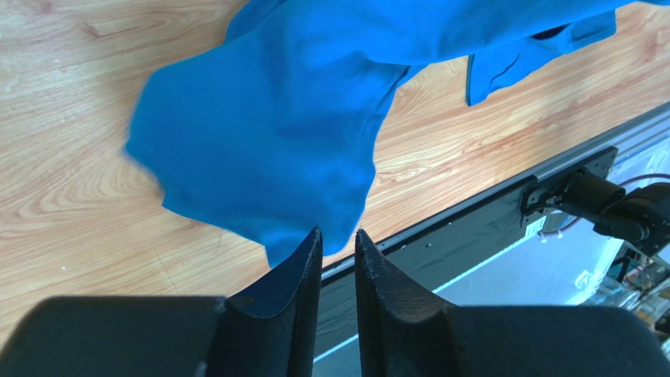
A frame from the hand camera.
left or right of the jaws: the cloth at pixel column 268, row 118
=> left
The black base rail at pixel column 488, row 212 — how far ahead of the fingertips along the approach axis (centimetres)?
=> 19.5 cm
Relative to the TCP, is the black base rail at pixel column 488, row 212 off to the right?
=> yes
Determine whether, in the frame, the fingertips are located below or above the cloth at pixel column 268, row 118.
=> below
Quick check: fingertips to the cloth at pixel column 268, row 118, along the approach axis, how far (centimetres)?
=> 10.3 cm
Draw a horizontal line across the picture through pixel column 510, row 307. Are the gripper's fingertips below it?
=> no
